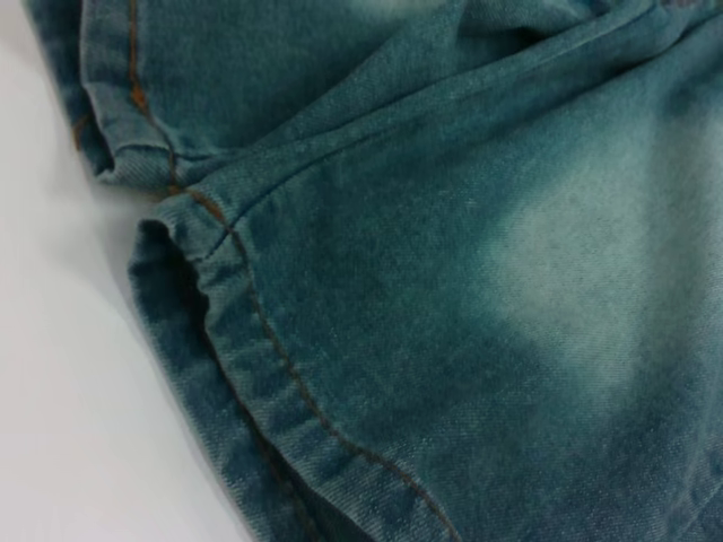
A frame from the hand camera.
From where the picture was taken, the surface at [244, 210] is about 0.19 metres away.
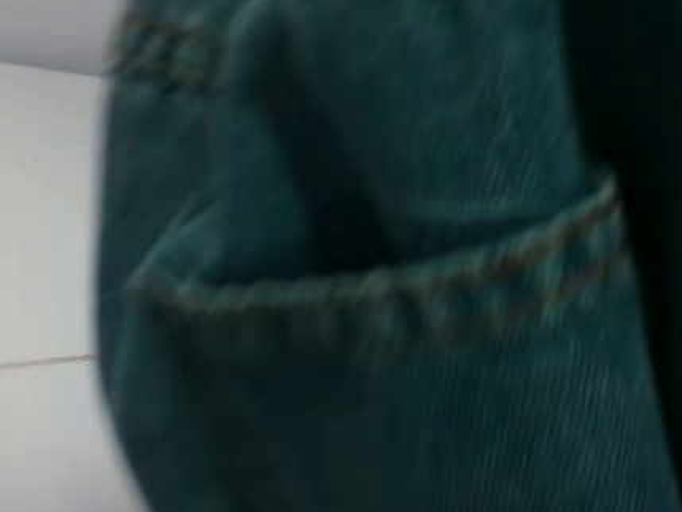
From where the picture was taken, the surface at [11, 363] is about 0.38 metres away.
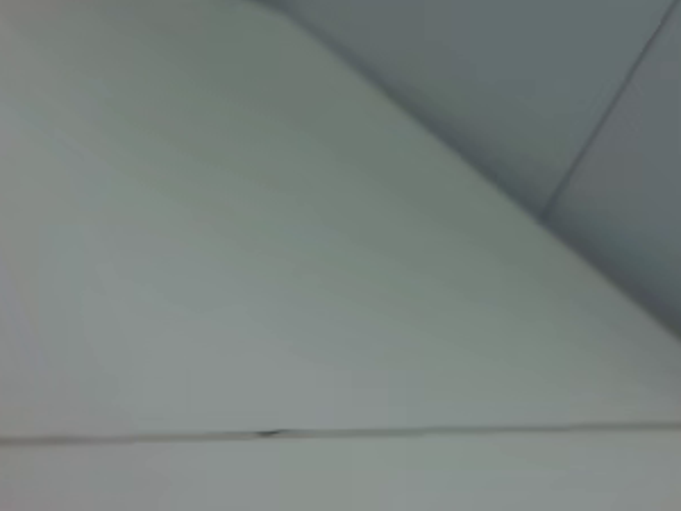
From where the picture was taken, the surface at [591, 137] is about 1.06 metres away.
